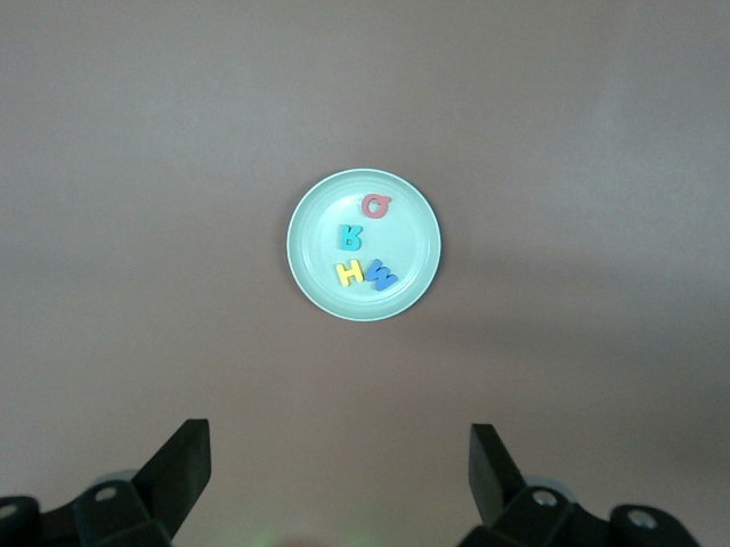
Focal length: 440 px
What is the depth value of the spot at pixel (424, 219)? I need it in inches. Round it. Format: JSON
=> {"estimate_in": 23}
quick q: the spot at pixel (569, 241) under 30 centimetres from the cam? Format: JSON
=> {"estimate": false}
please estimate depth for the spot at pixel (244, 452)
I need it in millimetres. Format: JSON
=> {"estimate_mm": 662}
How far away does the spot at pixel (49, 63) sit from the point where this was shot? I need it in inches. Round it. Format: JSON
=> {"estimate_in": 22}
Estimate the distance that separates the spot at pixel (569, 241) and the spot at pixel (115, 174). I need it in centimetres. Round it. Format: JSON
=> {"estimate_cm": 61}
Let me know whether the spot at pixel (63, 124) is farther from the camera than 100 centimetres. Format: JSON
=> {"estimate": false}
